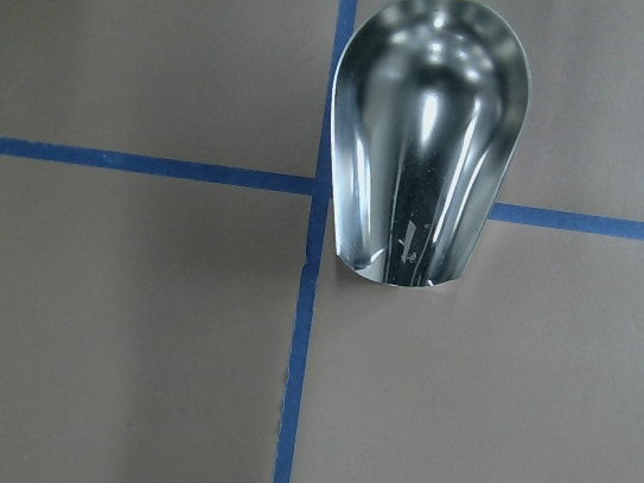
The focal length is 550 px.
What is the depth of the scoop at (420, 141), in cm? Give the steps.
Actual size: about 9.4 cm
Edges: (330, 141), (516, 141)
Size in the image = 516 - 330 = 186 px
Depth = focal length * actual size / size in the image = 550 * 9.4 / 186 = 27.8 cm
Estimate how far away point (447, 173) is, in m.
0.29
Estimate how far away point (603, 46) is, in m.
0.31
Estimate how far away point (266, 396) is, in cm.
32.0
